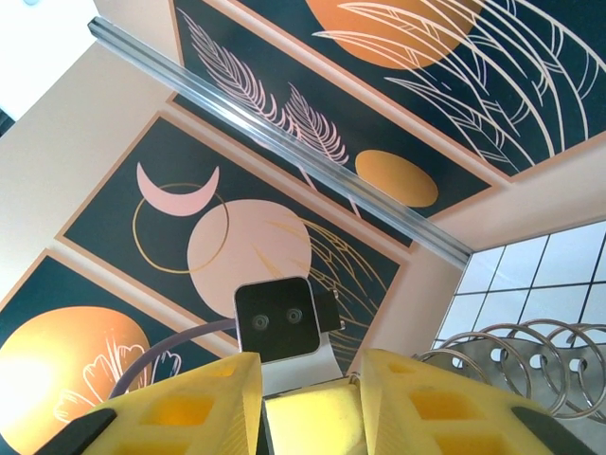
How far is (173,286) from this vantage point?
722mm

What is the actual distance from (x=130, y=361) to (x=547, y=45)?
76.9 cm

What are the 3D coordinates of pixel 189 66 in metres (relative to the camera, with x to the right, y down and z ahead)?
(-0.233, -0.339, 0.767)

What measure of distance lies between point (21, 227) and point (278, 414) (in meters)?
0.77

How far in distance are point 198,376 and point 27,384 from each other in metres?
0.76

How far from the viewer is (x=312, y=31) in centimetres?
52.1

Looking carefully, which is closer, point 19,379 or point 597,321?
point 597,321

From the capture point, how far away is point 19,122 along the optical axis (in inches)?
28.60

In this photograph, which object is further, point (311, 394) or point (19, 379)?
point (19, 379)

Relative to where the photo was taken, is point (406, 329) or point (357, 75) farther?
point (406, 329)

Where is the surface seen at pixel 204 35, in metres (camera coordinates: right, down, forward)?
(-0.172, -0.344, 0.653)

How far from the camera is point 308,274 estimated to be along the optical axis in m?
0.78

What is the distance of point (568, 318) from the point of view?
1.543 ft

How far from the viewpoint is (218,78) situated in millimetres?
751

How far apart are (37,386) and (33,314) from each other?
12.3 centimetres

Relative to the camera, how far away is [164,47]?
75.4 cm

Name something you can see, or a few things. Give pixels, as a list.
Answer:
- keyring (529, 364)

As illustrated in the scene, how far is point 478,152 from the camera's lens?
55.8 cm
